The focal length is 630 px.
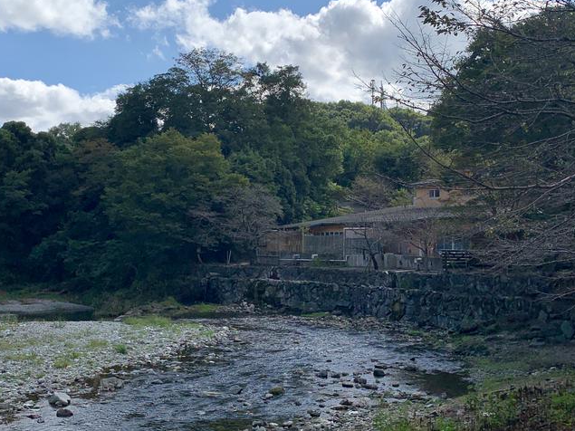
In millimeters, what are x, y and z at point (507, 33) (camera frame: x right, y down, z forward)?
(2511, -2085, 7289)

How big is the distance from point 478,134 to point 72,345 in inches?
529

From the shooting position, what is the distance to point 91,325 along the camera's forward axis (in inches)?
921

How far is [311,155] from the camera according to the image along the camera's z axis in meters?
49.0

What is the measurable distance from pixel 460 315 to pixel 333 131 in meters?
32.4

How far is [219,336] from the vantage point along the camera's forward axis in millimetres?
21997

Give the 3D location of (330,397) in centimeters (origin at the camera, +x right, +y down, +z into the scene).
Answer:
(86, 369, 1292)

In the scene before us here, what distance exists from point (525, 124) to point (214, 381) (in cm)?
951

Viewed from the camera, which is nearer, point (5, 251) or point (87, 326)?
point (87, 326)

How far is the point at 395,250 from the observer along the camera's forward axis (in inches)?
1345

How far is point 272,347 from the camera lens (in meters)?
19.7

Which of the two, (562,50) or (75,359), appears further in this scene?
(75,359)

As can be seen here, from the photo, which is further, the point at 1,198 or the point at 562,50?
the point at 1,198

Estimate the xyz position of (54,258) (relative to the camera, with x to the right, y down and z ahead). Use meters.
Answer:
(-16.01, 2.96, 43.00)

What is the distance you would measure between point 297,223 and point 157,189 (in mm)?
11155

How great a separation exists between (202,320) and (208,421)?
16.7 meters

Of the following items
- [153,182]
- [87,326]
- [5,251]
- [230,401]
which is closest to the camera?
[230,401]

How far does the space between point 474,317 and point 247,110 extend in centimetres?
2889

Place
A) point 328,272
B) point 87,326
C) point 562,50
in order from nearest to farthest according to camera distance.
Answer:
point 562,50
point 87,326
point 328,272

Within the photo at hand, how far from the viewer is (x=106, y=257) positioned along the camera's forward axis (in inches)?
1529

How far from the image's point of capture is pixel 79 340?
19.1 m

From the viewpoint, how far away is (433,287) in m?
25.4

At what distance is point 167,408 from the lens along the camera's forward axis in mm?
12154
